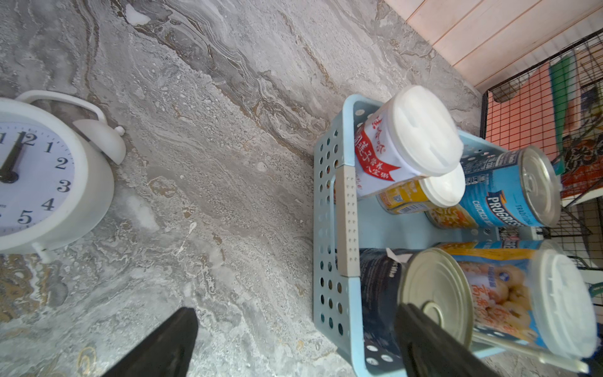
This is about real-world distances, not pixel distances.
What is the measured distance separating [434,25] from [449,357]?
525mm

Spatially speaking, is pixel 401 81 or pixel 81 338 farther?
pixel 401 81

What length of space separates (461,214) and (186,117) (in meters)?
0.337

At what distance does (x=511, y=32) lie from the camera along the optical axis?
38.0 centimetres

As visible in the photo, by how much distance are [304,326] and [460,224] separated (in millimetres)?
240

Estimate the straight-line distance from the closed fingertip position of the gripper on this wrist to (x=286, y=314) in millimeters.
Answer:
126

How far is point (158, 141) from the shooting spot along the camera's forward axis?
0.621 ft

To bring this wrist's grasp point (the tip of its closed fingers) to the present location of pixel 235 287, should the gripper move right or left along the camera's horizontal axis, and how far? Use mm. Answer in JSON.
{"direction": "left", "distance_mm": 56}

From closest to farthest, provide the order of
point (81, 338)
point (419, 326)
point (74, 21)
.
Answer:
point (419, 326)
point (81, 338)
point (74, 21)

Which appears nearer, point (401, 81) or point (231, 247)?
point (231, 247)

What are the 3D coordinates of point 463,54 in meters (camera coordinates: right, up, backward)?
(0.335, 0.258, -0.425)

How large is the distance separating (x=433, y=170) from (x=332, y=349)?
0.622ft

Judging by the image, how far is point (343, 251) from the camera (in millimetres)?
156

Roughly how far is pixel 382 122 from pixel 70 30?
0.875 feet

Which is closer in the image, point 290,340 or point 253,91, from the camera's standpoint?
point 290,340

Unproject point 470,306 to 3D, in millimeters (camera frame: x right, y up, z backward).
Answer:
(126, -78, -153)

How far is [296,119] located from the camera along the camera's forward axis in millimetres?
253

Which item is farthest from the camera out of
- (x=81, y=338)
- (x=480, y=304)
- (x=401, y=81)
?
(x=401, y=81)

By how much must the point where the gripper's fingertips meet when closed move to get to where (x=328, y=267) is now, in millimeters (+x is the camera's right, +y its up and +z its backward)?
(27, -12, -89)

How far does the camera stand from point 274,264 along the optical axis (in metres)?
0.210

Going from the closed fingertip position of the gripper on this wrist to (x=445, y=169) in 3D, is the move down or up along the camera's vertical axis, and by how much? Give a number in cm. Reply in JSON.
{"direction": "up", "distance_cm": 6.4}

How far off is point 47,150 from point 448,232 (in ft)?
1.443

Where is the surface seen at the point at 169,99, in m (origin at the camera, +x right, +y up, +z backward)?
(-0.121, 0.081, -0.199)

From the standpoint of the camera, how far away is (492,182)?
0.235 m

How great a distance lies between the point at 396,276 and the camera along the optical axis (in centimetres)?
14.4

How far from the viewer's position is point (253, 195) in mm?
215

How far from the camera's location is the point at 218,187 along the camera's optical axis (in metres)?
0.203
